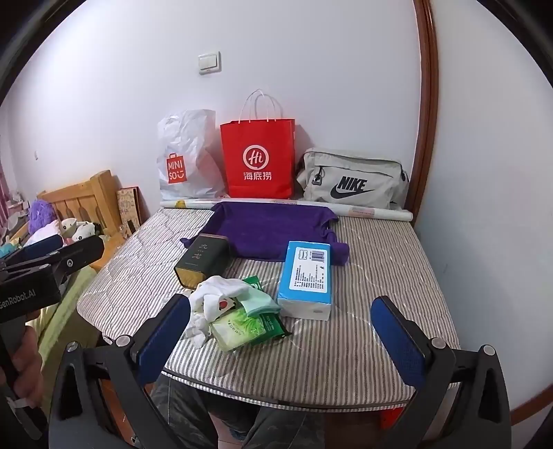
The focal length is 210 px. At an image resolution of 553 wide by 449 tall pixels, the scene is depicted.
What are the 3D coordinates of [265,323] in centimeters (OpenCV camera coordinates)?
(-2.4, 14.0, 31.8)

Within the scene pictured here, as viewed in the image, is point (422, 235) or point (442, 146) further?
point (422, 235)

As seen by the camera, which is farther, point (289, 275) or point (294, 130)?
point (294, 130)

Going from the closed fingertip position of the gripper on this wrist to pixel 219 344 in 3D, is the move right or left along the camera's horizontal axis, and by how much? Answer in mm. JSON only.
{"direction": "left", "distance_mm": 93}

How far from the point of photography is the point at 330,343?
0.32 m

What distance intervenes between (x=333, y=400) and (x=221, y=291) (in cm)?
24.2

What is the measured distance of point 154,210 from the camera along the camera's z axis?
3.143 feet

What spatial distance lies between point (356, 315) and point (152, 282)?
0.45m

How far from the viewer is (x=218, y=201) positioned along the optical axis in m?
0.67

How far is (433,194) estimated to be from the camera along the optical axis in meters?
0.63

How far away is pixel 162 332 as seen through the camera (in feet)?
0.25

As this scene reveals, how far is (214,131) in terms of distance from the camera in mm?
649

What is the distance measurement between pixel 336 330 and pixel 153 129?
979mm

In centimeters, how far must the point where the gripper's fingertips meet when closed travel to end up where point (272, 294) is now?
29.6

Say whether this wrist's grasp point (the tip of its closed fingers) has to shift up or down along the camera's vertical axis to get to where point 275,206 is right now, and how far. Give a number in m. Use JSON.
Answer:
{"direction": "up", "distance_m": 0.123}

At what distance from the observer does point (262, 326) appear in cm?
29.6

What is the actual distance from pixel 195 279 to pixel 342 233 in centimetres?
40.2

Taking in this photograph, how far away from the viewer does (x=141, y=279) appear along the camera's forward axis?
0.43m

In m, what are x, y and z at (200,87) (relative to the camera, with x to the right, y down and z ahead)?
(-0.305, -0.558, 0.616)

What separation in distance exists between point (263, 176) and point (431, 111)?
2.201 feet

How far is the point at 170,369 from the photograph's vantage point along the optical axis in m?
0.27

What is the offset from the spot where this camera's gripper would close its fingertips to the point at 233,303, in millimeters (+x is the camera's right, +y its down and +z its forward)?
(-77, 73, 194)

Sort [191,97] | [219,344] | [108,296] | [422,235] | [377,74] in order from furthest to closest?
[422,235] → [191,97] → [377,74] → [108,296] → [219,344]

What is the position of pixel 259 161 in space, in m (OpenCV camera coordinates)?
(-0.071, -0.240, 0.660)

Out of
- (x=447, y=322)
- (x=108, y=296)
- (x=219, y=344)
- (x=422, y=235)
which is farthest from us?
(x=422, y=235)

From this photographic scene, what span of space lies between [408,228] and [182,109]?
36.73 inches

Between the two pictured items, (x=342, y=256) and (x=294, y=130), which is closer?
(x=342, y=256)
